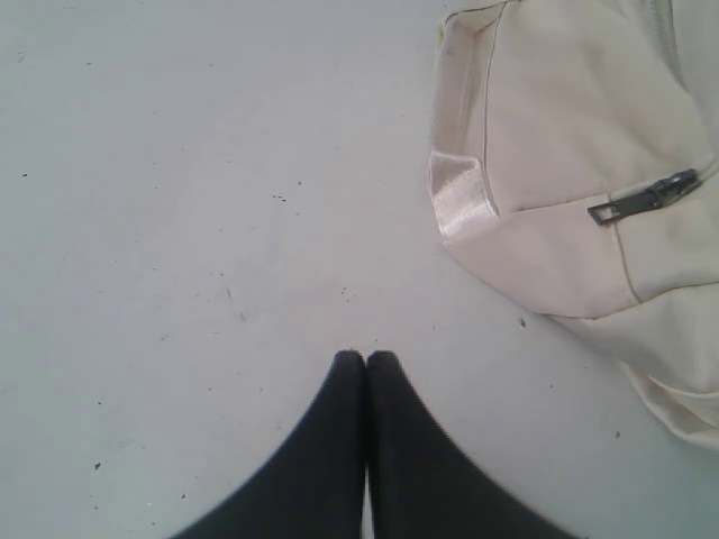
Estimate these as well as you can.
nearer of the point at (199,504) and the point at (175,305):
The point at (199,504).
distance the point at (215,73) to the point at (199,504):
29.3 cm.
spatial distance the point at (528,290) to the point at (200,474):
15.7 cm.
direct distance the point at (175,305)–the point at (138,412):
5.4 cm.
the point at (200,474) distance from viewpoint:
21.8 cm.
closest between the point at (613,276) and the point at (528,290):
The point at (613,276).
